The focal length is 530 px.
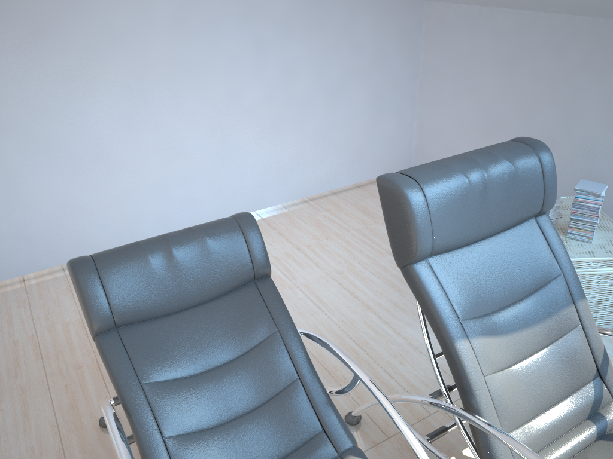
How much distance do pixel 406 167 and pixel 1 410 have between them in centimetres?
372

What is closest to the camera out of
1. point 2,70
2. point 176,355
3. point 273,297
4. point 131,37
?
point 176,355

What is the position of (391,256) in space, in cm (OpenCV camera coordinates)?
(59, 19, 370)

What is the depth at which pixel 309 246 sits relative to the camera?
3.86m

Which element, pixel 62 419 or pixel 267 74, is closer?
pixel 62 419

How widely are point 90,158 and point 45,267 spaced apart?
817 mm

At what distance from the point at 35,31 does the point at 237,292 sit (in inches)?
81.6

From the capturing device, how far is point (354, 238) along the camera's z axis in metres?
3.95

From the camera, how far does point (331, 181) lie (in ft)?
15.1

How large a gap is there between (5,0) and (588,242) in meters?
3.40

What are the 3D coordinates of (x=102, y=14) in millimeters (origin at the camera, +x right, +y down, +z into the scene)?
(-1215, -1286, 3164)

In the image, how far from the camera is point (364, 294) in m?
3.31

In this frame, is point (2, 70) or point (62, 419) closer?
point (62, 419)

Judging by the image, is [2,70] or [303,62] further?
[303,62]

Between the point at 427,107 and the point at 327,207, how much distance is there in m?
1.27

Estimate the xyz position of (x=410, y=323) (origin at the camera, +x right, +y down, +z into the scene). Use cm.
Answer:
(60, 54, 305)

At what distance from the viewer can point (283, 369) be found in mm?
1979

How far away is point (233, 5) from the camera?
3545mm

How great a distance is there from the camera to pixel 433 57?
4423 mm

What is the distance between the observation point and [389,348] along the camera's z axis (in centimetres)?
287

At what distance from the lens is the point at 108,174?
3564 mm

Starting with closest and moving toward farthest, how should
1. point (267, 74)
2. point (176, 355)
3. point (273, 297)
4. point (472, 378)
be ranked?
point (472, 378) < point (176, 355) < point (273, 297) < point (267, 74)

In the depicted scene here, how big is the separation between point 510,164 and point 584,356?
2.54ft
